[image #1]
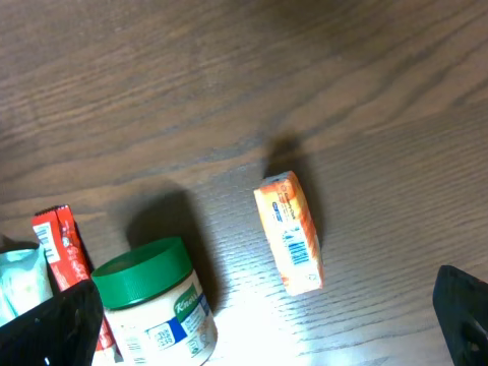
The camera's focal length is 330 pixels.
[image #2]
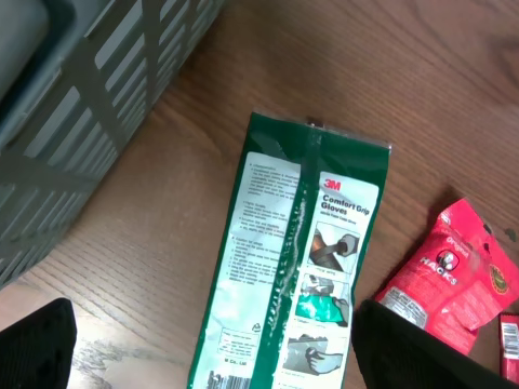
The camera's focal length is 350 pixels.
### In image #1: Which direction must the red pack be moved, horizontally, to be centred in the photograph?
right

